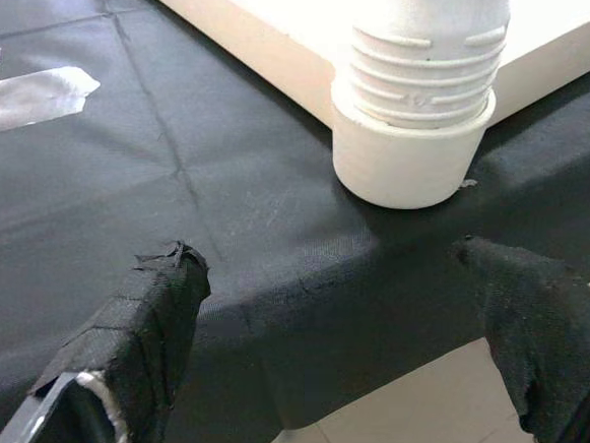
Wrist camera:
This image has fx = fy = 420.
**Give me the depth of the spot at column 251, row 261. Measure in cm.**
Close to 17.2 cm.

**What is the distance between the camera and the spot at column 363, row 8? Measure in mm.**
That's 128 mm.

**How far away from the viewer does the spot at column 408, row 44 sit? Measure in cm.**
12.1 cm from the camera.

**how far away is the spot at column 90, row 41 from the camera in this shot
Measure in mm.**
Maybe 304 mm.

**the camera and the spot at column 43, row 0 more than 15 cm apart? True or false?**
True.

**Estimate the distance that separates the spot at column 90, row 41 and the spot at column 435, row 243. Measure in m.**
Roughly 0.286 m.

